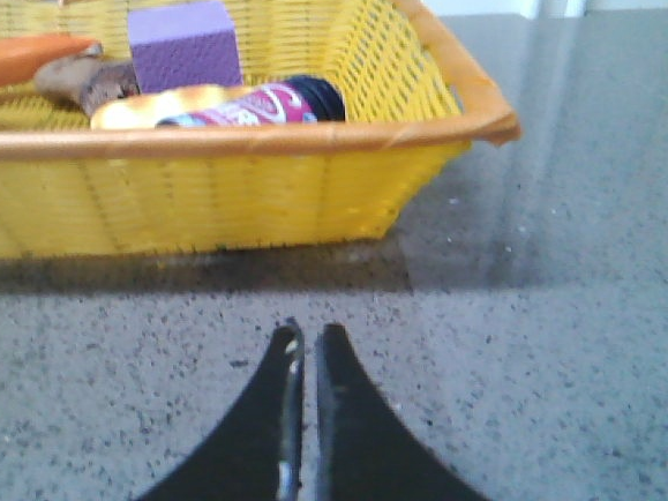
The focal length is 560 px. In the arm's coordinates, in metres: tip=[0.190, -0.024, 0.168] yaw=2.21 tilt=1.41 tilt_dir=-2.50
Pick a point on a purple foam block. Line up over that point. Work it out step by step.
Purple foam block: at (181, 44)
Going straight down, the gripper lands: below the picture
Gap right in the picture ≈ -0.063 m
Gap up in the picture ≈ 0.232 m
Picture right, in the arm's axes = (cos(yaw), sin(yaw)) = (cos(2.21), sin(2.21)) = (-0.597, 0.803)
Picture up, in the arm's axes = (-sin(yaw), cos(yaw)) = (-0.803, -0.597)
Move = gap right × picture right + gap up × picture up = -0.063 × (-0.597, 0.803) + 0.232 × (-0.803, -0.597) = (-0.149, -0.189) m
Target = tip + move = (0.190, -0.024) + (-0.149, -0.189) = (0.041, -0.213) m
Length of the move = √((-0.149)² + (-0.189)²) = 0.241 m
Lined up before the move (within 0.02 m)? 0.241 ≥ 0.02, so no
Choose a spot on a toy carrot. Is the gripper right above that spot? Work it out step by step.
Toy carrot: at (10, 61)
Going straight down, the gripper lands: below the picture
Gap right in the picture ≈ -0.191 m
Gap up in the picture ≈ 0.296 m
Picture right, in the arm's axes = (cos(yaw), sin(yaw)) = (cos(2.21), sin(2.21)) = (-0.597, 0.803)
Picture up, in the arm's axes = (-sin(yaw), cos(yaw)) = (-0.803, -0.597)
Move = gap right × picture right + gap up × picture up = -0.191 × (-0.597, 0.803) + 0.296 × (-0.803, -0.597) = (-0.124, -0.330) m
Target = tip + move = (0.190, -0.024) + (-0.124, -0.330) = (0.066, -0.354) m
Length of the move = √((-0.124)² + (-0.330)²) = 0.353 m
Lined up (within 0.02 m)? 0.353 ≥ 0.02, so no
